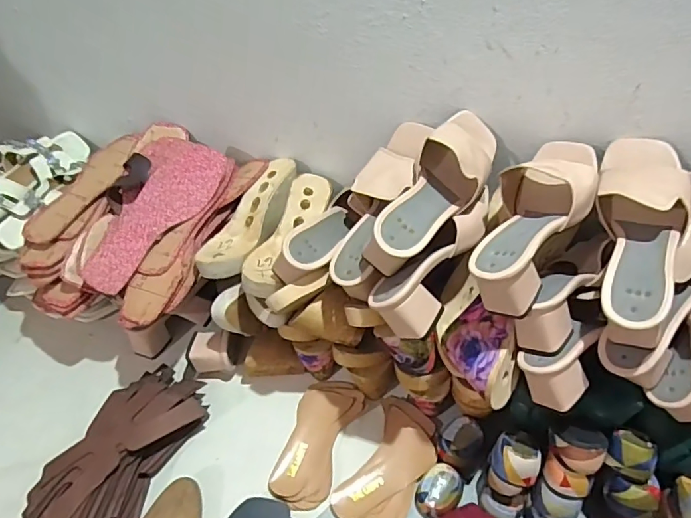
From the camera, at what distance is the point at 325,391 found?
71.5 centimetres

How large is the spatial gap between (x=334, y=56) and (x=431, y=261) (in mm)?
296

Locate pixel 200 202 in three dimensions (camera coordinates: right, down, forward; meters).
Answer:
(-0.212, -0.082, 0.727)

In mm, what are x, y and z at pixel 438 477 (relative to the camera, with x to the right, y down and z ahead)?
(116, 271, 617)

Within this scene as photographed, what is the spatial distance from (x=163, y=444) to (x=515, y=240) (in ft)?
1.689

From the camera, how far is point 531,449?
0.568 metres

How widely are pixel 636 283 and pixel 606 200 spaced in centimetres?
12.2

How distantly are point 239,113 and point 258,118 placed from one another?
0.106ft

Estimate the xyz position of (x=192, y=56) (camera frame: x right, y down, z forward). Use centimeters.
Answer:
(-21.4, -28.3, 69.5)

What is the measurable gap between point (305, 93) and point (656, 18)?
0.415 meters

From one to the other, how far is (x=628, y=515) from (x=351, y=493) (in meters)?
0.311

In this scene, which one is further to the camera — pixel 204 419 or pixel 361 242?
pixel 204 419

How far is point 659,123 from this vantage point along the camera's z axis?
0.541 metres

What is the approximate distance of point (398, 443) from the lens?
26.28 inches

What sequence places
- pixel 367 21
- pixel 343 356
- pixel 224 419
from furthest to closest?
pixel 224 419 → pixel 343 356 → pixel 367 21

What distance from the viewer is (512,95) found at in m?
0.577

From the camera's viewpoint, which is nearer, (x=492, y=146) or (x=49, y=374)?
(x=492, y=146)

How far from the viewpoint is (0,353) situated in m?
0.809

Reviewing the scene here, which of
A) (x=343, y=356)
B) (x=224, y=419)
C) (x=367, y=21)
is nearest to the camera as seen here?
(x=367, y=21)

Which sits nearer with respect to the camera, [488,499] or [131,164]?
[488,499]

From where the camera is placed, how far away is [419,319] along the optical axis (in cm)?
52.0

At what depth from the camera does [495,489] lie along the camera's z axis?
0.597m

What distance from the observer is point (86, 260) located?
27.17 inches
